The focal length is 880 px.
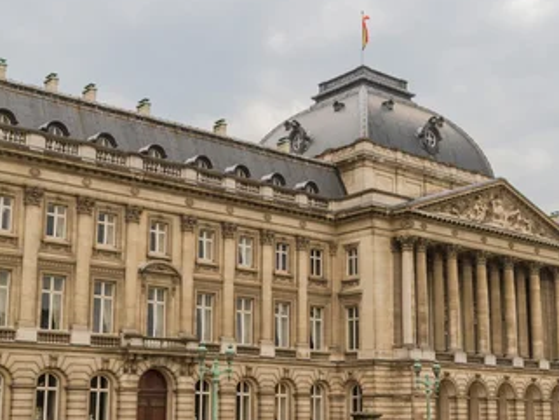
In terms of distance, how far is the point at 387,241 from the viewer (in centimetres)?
5938

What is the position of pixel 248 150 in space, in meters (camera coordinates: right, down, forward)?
(-2.11, -3.97, 59.58)

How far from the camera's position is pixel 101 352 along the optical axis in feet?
154

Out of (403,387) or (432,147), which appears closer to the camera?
(403,387)

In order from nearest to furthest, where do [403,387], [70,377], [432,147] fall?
[70,377]
[403,387]
[432,147]

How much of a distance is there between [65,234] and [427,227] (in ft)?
83.1

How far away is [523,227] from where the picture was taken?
67771 millimetres

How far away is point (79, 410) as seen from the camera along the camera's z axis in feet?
149

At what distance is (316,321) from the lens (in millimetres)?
59198

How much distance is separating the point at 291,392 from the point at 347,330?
636cm

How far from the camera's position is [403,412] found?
5610cm

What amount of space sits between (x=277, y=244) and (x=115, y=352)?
14.5 m

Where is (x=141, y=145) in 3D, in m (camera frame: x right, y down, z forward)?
(-8.29, -3.87, 53.43)

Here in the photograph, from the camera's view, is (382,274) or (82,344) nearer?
(82,344)

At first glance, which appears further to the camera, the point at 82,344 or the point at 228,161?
the point at 228,161

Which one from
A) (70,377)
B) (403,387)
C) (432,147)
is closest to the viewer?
(70,377)

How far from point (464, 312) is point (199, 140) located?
23.1 m

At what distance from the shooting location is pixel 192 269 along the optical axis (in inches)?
2056

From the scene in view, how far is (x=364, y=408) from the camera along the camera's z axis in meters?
56.6

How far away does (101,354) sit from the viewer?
47020 millimetres

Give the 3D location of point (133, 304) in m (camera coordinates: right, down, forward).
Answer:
(-8.16, 5.25, 49.02)

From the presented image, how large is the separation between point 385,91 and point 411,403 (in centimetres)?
2516

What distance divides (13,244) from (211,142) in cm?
1656
